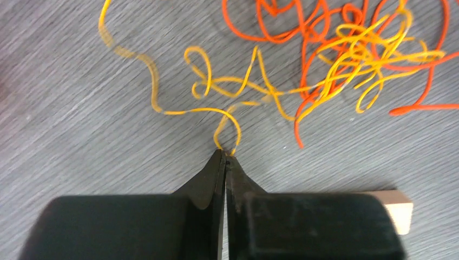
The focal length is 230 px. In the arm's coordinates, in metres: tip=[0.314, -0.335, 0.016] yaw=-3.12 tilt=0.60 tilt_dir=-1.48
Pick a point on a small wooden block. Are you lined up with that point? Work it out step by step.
Small wooden block: pixel (397, 203)
Going straight down, the gripper lands at: (224, 157)
Offset right in the image ≈ 0.107 m
Offset up in the image ≈ -0.023 m
Image right, in the arm's axes = (cos(yaw), sin(yaw)) = (cos(-3.12), sin(-3.12)) = (-1.000, -0.022)
Image up, in the arm's axes = (-sin(yaw), cos(yaw)) = (0.022, -1.000)
Move = offset right × image right + offset up × image up = 0.107 × (-1.000, -0.022) + (-0.023) × (0.022, -1.000) = (-0.108, 0.021) m
Goal = tip + move = (0.314, -0.335) + (-0.108, 0.021) = (0.206, -0.314) m
Distance to move = √((-0.108)² + 0.021²) = 0.110 m
Lined up (within 0.02 m)? 0.110 ≥ 0.02, so no
